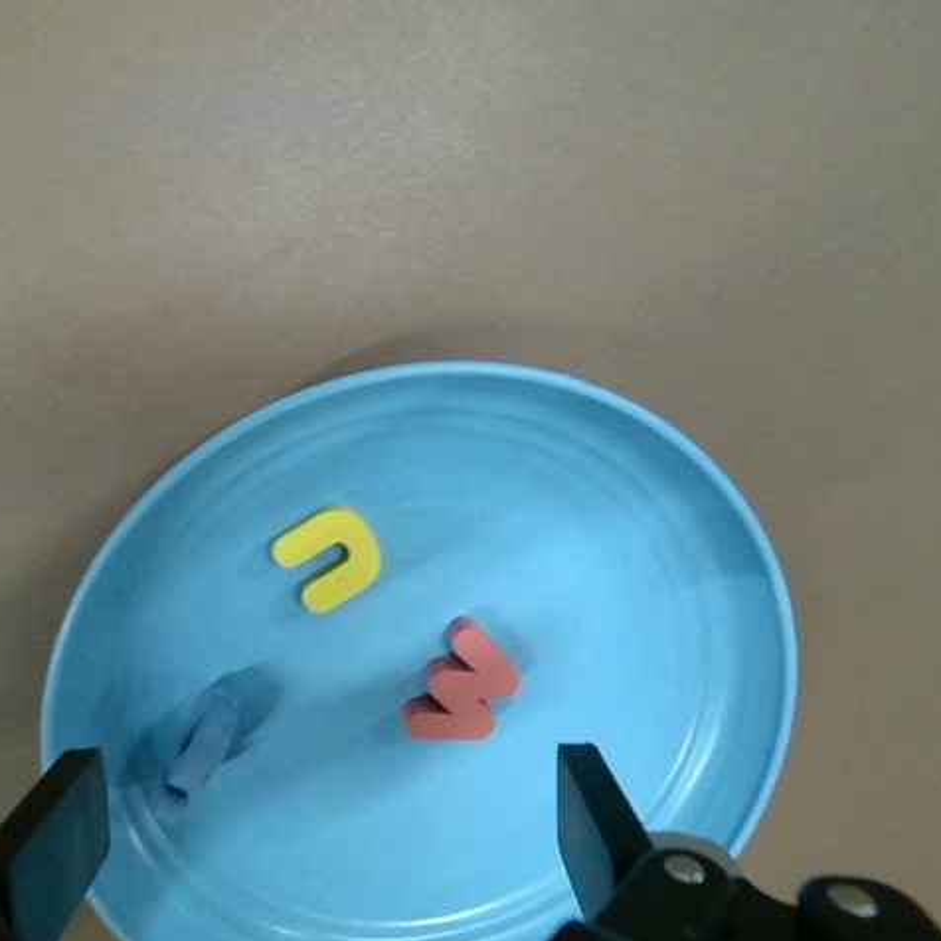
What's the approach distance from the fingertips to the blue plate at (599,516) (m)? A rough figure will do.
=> approximately 0.05 m
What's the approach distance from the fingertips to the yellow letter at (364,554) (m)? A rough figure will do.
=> approximately 0.04 m
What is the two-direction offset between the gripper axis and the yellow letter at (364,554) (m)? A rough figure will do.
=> right by 0.01 m and up by 0.04 m
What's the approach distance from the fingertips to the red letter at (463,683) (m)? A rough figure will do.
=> approximately 0.05 m
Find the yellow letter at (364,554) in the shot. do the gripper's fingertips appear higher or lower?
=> lower
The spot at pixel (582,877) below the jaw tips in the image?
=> yes
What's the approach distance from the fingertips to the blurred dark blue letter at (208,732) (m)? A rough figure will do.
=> approximately 0.03 m
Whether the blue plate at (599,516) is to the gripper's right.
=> yes
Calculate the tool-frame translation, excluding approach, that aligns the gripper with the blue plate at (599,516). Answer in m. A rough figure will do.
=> right by 0.07 m and up by 0.04 m
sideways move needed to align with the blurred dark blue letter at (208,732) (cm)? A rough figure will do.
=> left by 3 cm
